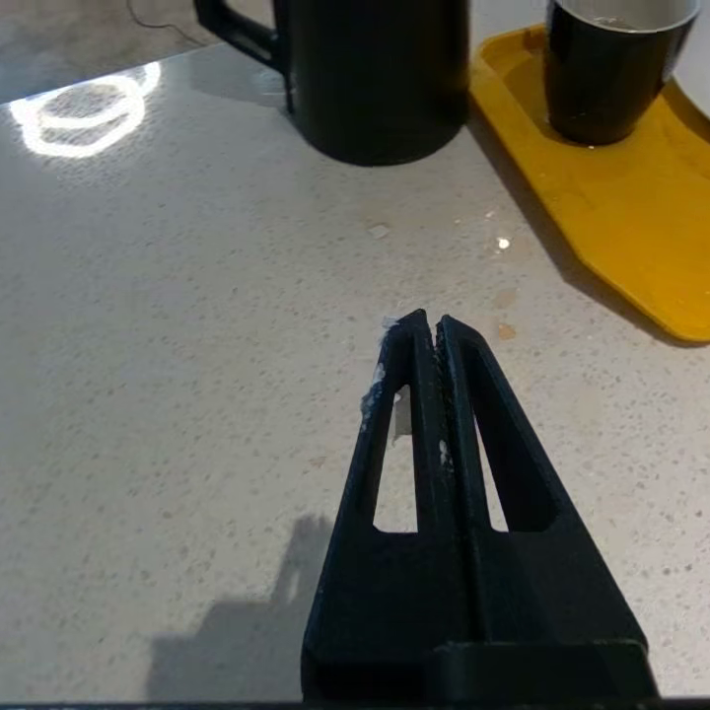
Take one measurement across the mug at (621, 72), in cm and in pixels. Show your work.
True size ≈ 7.9 cm
Edge pixels: (544, 72), (671, 72)
Size in the image = 671 - 544 = 127 px
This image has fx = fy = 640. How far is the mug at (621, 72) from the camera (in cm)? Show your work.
Distance = focal length · true size / size in the image = 640 · 7.9 / 127 = 39.8 cm
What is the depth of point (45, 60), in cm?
195.5
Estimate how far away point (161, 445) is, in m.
0.361
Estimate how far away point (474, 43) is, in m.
0.506
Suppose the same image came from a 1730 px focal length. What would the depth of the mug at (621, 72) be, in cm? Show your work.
Distance = focal length · true size / size in the image = 1730 · 7.9 / 127 = 107.6 cm
